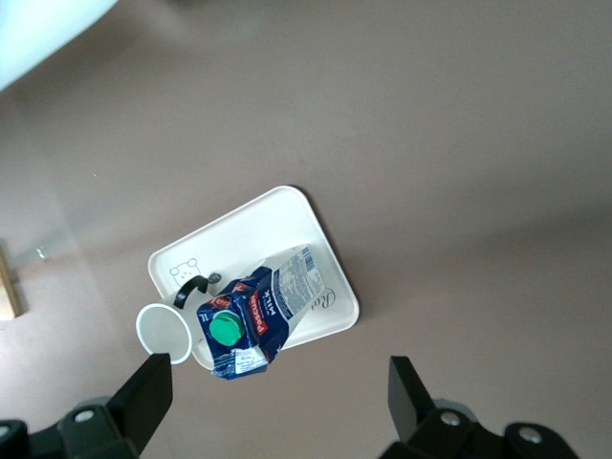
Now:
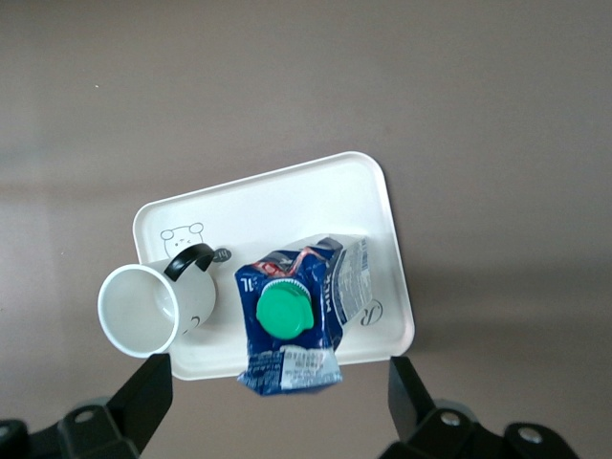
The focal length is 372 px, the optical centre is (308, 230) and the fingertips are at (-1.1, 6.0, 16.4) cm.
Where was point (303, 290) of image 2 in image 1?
[233, 315]
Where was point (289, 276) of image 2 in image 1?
[225, 308]
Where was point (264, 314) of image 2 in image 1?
[215, 334]
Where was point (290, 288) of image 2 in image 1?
[224, 317]
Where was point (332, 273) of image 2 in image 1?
[270, 288]
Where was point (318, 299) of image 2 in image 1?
[242, 319]
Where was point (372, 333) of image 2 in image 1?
[332, 312]
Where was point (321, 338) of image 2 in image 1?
[249, 342]
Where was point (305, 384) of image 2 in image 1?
[248, 369]
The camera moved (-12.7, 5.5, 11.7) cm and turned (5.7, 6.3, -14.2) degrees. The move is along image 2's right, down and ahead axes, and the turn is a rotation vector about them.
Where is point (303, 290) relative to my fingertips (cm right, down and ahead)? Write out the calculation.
In image 1: (233, 315)
Lens distortion: small
Without the rotation = (233, 315) rotated by (-5.7, -6.3, 14.2) degrees = (162, 330)
Shift in x = 162 - 303 = -141 px
Pixels from centre = 162 - 308 = -146 px
Depth = (focal length · move right - pixels from centre · move ahead) / shift = (372 · (-12.7) - (-146) · 11.7) / (-141) = (-4724.4 - (-1708.2)) / (-141) = -3016.2 / (-141) = 21.4 cm
Right of the camera = (x - centre x) · depth / focal length = (303 - 308) · 21.4 / 372 = -0.3 cm
Down from the camera = (y - centre y) · depth / focal length = (290 - 230) · 21.4 / 372 = 3.5 cm
From the fingertips = (right, down, depth) - fingertips = (-0.3, 3.5, 21.4) - (-1.1, 6.0, 16.4) = (0.8, -2.5, 5.0) cm
Between the fingers? no
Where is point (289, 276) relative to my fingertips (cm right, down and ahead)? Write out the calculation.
In image 1: (225, 308)
Lens distortion: small
Without the rotation = (225, 308) rotated by (-5.7, -6.3, 14.2) degrees = (156, 321)
Shift in x = 156 - 289 = -133 px
Pixels from centre = 156 - 308 = -152 px
Depth = (focal length · move right - pixels from centre · move ahead) / shift = (372 · (-12.7) - (-152) · 11.7) / (-133) = (-4724.4 - (-1778.4)) / (-133) = -2946 / (-133) = 22.2 cm
Right of the camera = (x - centre x) · depth / focal length = (289 - 308) · 22.2 / 372 = -1.1 cm
Down from the camera = (y - centre y) · depth / focal length = (276 - 230) · 22.2 / 372 = 2.7 cm
From the fingertips = (right, down, depth) - fingertips = (-1.1, 2.7, 22.2) - (-1.1, 6.0, 16.4) = (0.0, -3.3, 5.8) cm
Between the fingers? no
